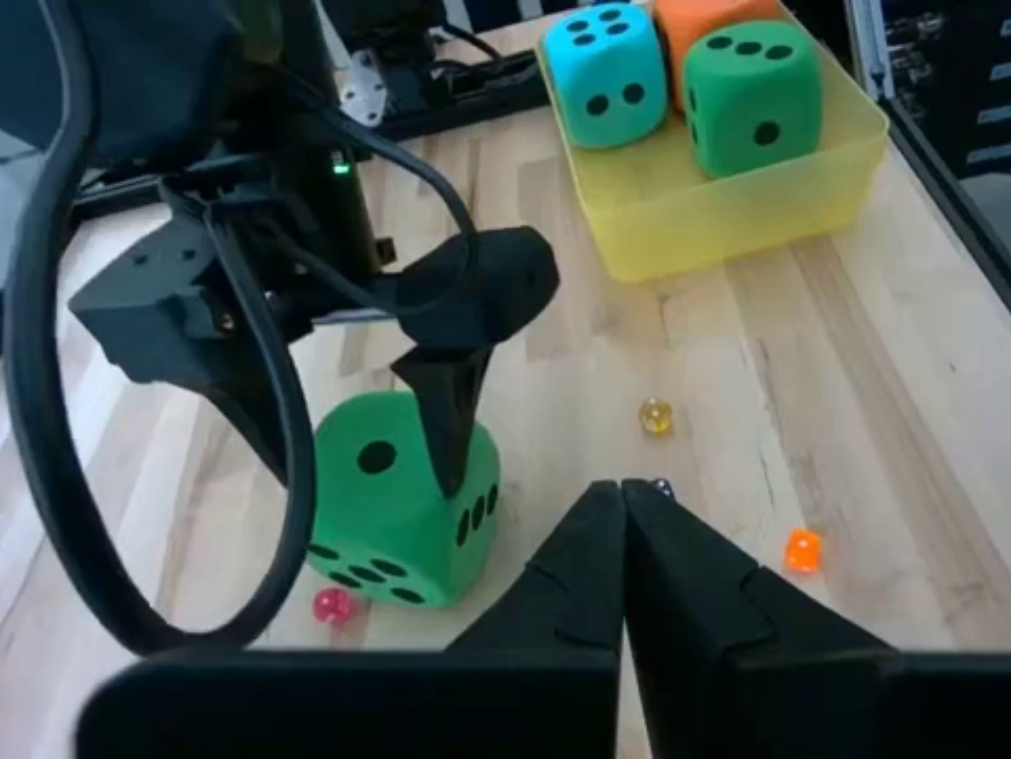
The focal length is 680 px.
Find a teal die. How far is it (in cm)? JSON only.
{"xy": [603, 49], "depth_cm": 49.1}
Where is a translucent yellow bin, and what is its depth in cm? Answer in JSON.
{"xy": [677, 220], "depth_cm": 41.5}
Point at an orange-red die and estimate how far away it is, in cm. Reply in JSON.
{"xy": [803, 540], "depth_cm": 31.0}
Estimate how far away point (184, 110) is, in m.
0.16
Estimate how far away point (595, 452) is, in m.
0.38
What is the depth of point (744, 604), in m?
0.07
